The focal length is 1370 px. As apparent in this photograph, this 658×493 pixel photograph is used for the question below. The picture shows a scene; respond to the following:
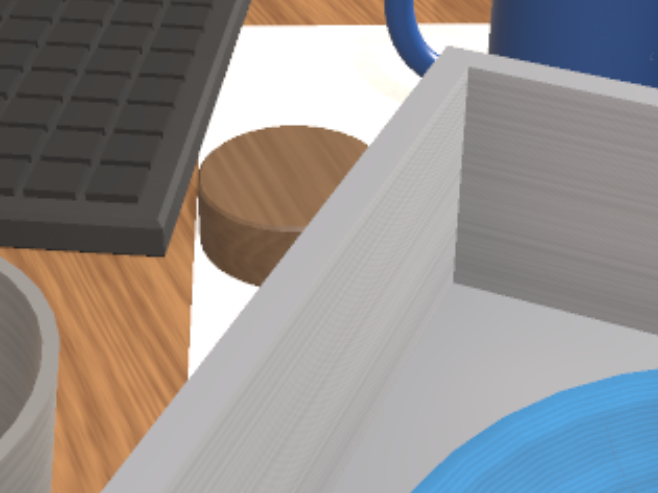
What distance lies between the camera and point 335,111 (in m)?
0.49

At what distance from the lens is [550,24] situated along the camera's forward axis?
425mm

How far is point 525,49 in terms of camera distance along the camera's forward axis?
436mm

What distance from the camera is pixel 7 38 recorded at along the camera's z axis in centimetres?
50.1

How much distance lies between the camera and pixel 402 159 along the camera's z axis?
325mm

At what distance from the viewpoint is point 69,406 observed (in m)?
0.37

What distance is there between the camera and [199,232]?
429 mm

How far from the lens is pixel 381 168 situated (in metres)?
0.32

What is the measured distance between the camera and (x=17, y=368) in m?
0.27
